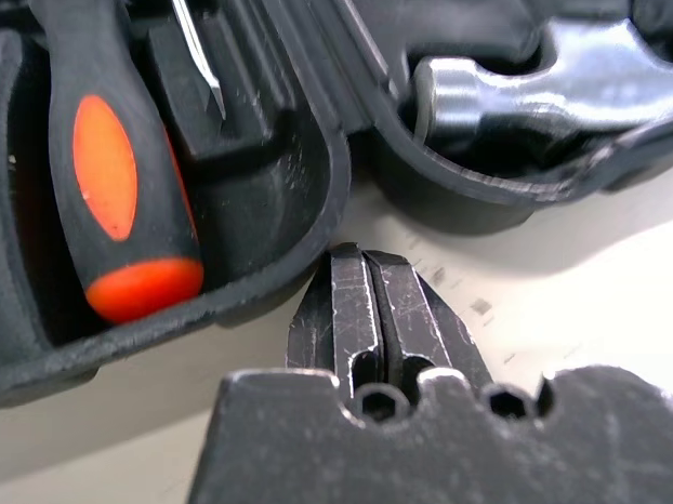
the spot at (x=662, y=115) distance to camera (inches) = 3.9
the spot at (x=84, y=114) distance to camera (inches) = 3.7
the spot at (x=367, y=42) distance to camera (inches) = 3.9
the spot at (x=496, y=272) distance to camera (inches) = 4.4
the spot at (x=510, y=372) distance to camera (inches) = 4.0
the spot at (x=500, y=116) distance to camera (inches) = 3.9
